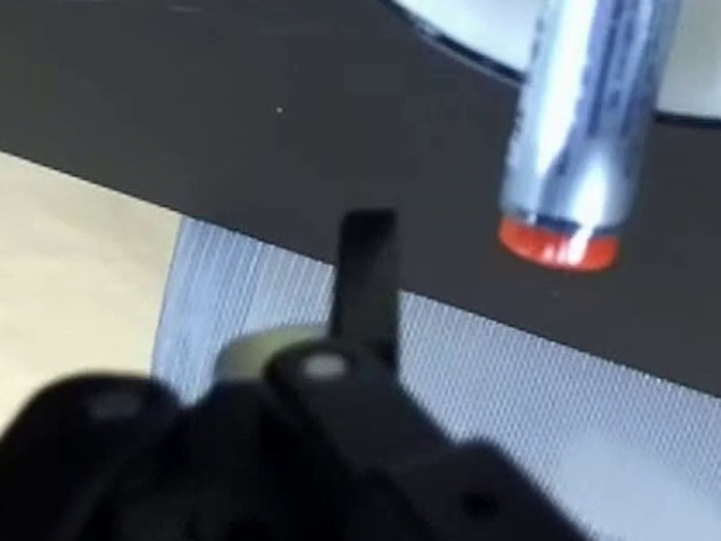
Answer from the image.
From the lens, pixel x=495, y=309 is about 0.556 m away.
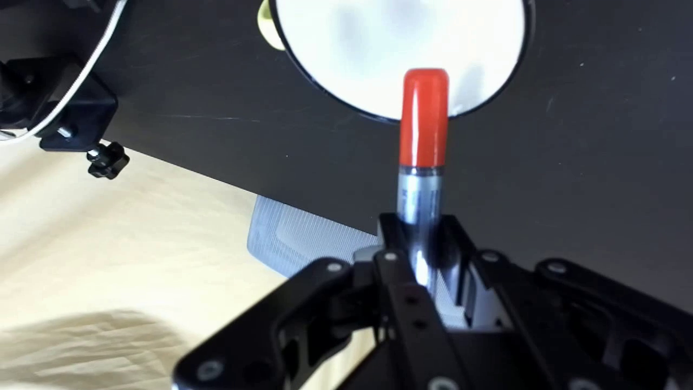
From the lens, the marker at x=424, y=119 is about 0.149 m away.
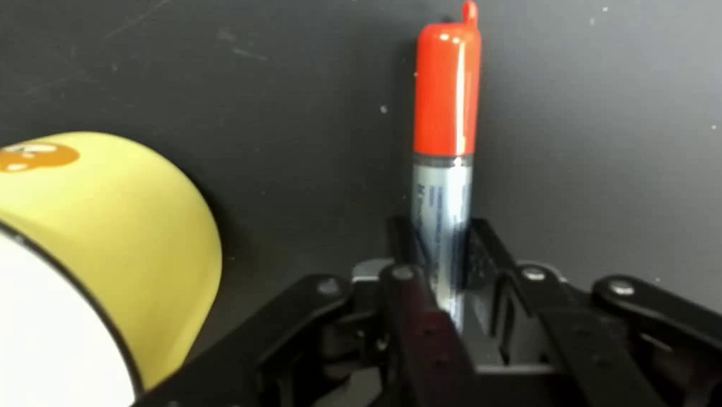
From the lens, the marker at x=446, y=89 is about 0.150 m away.
